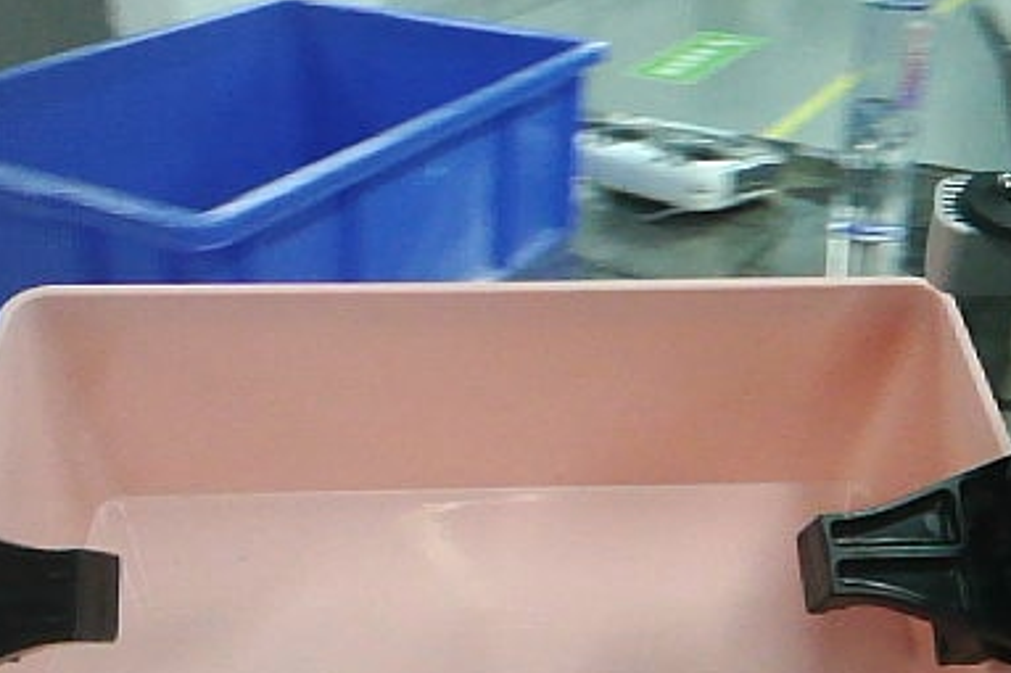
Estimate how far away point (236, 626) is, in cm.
45.7
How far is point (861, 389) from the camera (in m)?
0.479
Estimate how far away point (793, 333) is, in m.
0.460
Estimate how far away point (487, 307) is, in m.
0.449
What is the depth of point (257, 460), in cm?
48.8
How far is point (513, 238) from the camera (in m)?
1.018
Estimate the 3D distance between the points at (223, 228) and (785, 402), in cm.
38.1
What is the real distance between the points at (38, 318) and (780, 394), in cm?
26.1
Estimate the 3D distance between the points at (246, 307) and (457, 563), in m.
0.123
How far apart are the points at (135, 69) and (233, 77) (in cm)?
10.8
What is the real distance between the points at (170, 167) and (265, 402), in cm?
71.1
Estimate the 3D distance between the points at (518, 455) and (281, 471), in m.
0.090
